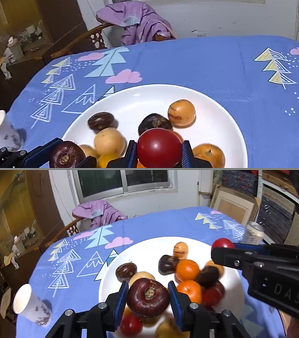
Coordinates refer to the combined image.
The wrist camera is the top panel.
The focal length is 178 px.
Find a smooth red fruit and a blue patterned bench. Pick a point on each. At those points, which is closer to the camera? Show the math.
Smooth red fruit: pixel (159, 149), depth ≈ 10.9 cm
Blue patterned bench: pixel (216, 65), depth ≈ 36.7 cm
Compare the depths: 10.9 < 36.7
Closer to the camera: smooth red fruit
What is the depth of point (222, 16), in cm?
109.3
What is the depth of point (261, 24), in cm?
105.7
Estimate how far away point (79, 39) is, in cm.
95.8
